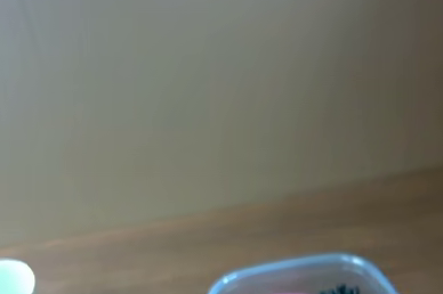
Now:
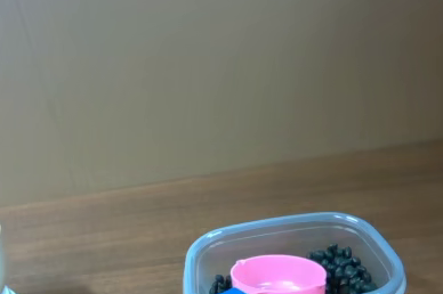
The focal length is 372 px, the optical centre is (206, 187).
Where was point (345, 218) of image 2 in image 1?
[351, 260]
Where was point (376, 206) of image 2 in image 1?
[382, 239]
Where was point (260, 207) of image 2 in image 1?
[272, 242]
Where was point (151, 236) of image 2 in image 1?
[170, 273]
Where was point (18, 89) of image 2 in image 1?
[41, 136]
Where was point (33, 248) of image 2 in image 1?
[59, 288]
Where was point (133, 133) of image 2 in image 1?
[148, 173]
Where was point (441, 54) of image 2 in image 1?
[438, 87]
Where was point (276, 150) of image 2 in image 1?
[285, 183]
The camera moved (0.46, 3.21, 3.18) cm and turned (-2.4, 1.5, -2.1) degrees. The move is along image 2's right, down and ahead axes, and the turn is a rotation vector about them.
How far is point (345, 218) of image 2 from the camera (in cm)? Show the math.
Match in image 1: (351, 260)
Lens distortion: small
With the camera's turn undone = (351, 260) rotated by (2.4, -1.5, 2.1) degrees = (336, 248)
Parallax in y = 248 − 218 = 30 px
Pixels from centre = 248 − 187 = 61 px
Depth = (focal length × move down − pixels from centre × move ahead) / parallax = (372 × 3.21 − 61 × 3.18) / 30 = (1194.12 − 193.98) / 30 = 1000.14 / 30 = 33.3 cm
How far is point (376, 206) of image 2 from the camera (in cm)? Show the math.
Match in image 1: (382, 239)
Lens distortion: small
With the camera's turn undone = (382, 239) rotated by (2.4, -1.5, 2.1) degrees = (368, 229)
Parallax in y = 229 − 206 = 23 px
Pixels from centre = 229 − 187 = 42 px
Depth = (focal length × move down − pixels from centre × move ahead) / parallax = (372 × 3.21 − 42 × 3.18) / 23 = (1194.12 − 133.56) / 23 = 1060.56 / 23 = 46.1 cm
